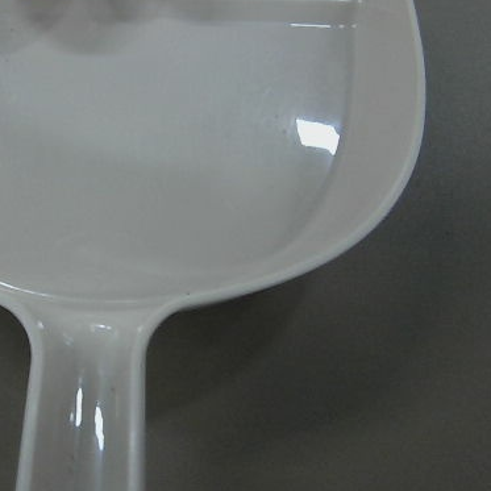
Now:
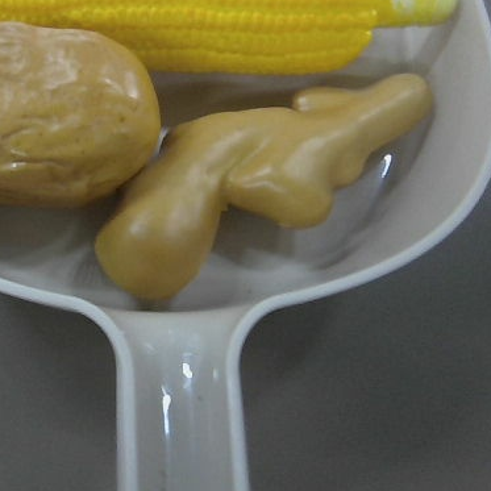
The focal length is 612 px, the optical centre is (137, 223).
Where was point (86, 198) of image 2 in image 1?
moved
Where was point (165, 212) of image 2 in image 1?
moved
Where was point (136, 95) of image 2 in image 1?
moved
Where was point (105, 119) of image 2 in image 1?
moved
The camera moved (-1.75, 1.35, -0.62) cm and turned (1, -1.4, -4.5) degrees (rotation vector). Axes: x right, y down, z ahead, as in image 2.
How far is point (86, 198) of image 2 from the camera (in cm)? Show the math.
Match in image 1: it moved, so can't triangulate
Estimated depth ≈ 18.8 cm
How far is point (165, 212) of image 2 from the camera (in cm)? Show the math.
Match in image 1: it moved, so can't triangulate
Estimated depth ≈ 18.5 cm
